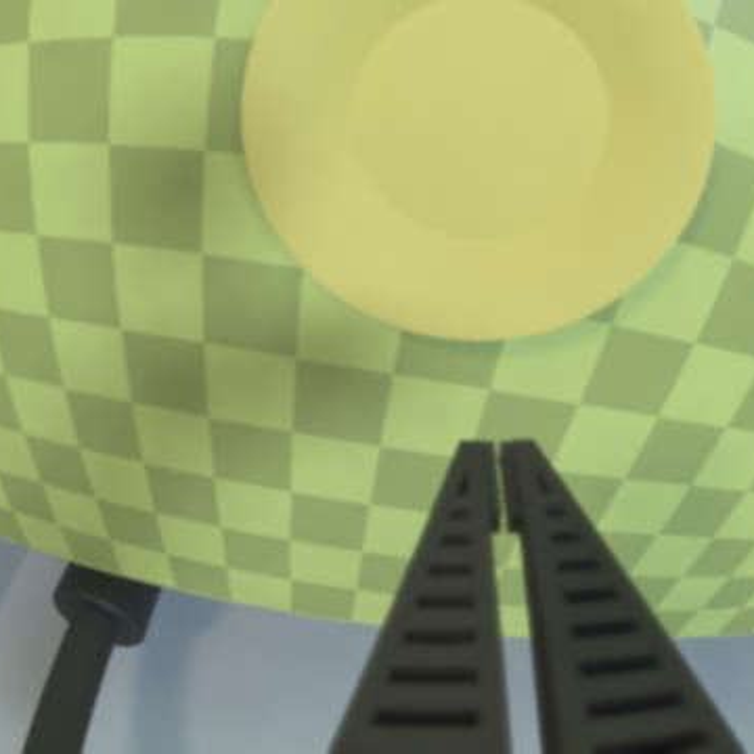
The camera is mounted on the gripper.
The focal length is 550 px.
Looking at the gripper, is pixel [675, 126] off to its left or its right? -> right
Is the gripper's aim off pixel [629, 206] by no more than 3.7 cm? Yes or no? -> No
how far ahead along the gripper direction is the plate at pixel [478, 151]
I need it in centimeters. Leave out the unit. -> 12.7
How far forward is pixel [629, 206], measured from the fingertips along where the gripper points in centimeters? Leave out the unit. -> 12.0
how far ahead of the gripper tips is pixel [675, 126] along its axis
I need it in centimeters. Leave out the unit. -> 11.5
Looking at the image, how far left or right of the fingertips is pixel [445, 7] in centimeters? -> 0.9 left
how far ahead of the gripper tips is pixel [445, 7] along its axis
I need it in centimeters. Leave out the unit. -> 12.4
